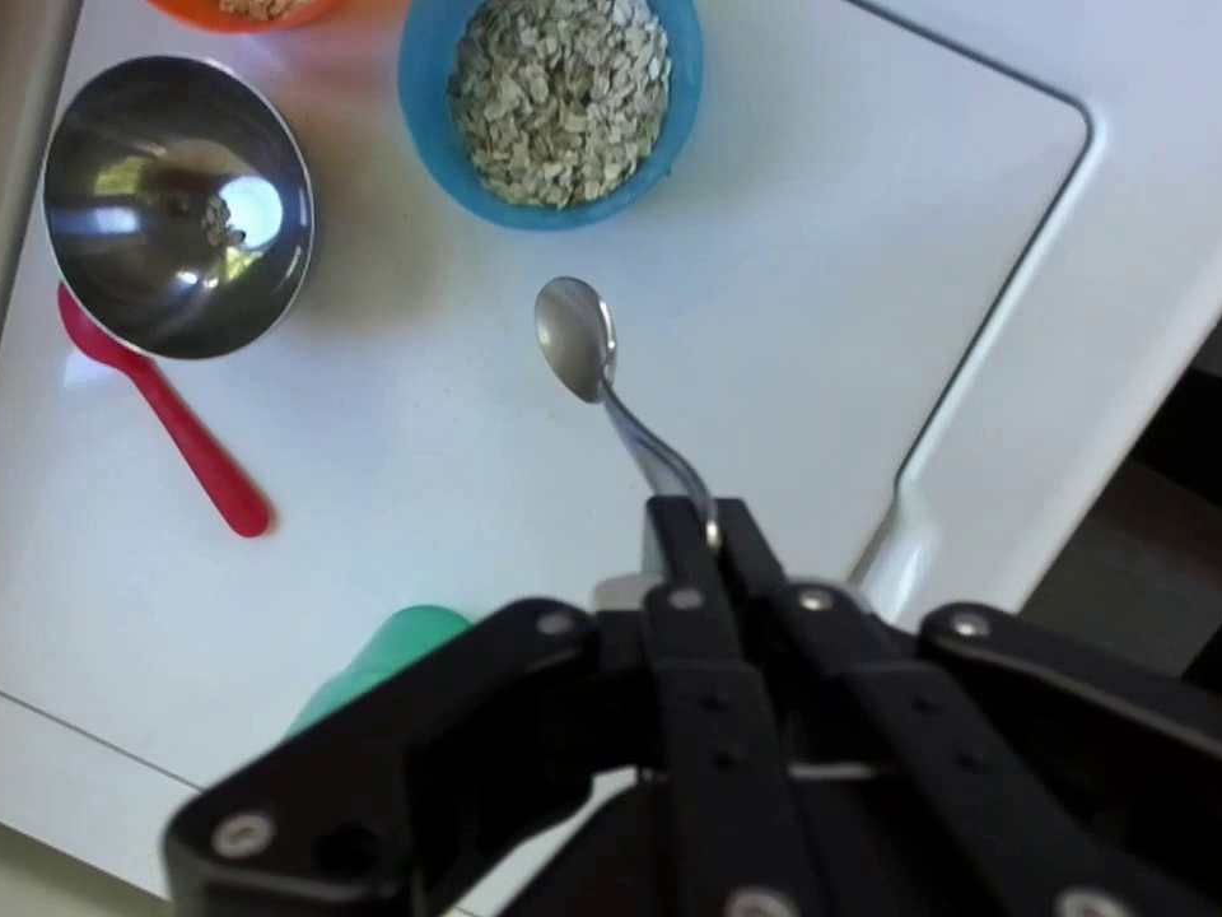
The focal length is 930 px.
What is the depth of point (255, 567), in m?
0.48
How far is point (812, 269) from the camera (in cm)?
41.4
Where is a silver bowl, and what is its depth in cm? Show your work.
Position in the image: (113, 287)
Edges: (154, 57), (204, 359)
Apparent size = √((204 − 154)² + (359 − 57)²) = 306 px
Physical size ≈ 12.1 cm
Depth = focal length × physical size ÷ apparent size = 930 × 12.1 ÷ 306 = 36.8 cm
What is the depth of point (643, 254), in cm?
42.2
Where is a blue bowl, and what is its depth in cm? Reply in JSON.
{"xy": [420, 121], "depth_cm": 38.4}
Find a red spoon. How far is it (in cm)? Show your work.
Position in the image: (196, 446)
Edges: (58, 288), (266, 533)
Apparent size = √((266 − 58)² + (533 − 288)²) = 321 px
Physical size ≈ 15.4 cm
Depth = focal length × physical size ÷ apparent size = 930 × 15.4 ÷ 321 = 44.6 cm
